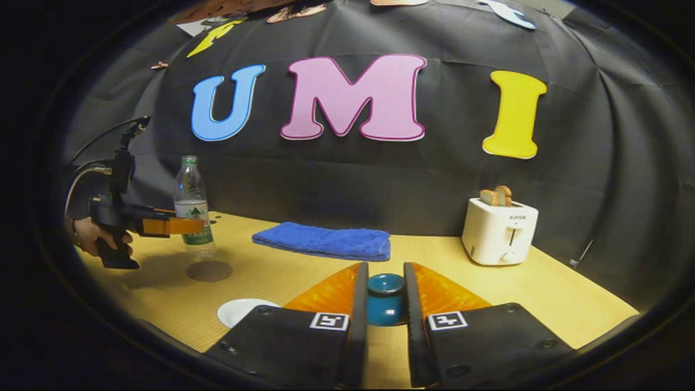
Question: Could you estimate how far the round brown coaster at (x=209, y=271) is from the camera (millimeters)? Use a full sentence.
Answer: From the lens, the round brown coaster at (x=209, y=271) is about 358 mm away.

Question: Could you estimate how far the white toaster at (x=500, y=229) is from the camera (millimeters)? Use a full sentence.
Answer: From the lens, the white toaster at (x=500, y=229) is about 354 mm away.

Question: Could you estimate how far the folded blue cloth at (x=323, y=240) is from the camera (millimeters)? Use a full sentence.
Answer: From the lens, the folded blue cloth at (x=323, y=240) is about 566 mm away.

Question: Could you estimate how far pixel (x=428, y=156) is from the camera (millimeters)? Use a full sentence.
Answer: From the lens, pixel (x=428, y=156) is about 553 mm away.

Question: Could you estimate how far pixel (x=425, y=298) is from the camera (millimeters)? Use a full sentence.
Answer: From the lens, pixel (x=425, y=298) is about 90 mm away.

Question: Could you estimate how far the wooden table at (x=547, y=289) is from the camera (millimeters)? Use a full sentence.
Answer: From the lens, the wooden table at (x=547, y=289) is about 237 mm away.

